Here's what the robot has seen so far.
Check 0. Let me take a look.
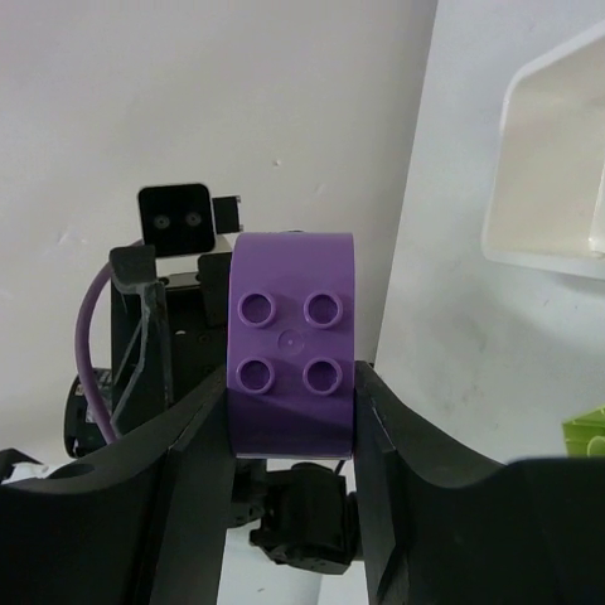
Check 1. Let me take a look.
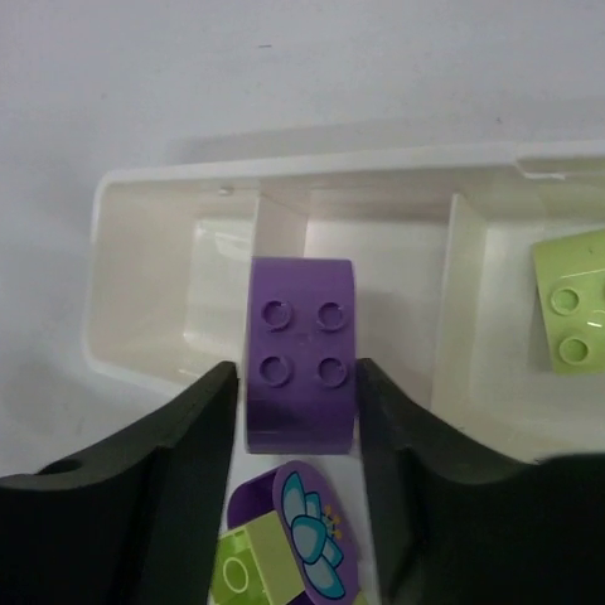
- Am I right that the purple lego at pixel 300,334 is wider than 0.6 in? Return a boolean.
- true
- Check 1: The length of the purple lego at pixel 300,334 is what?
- Maybe 2.3 in.
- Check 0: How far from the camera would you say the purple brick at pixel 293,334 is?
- It's roughly 4.9 in from the lens.
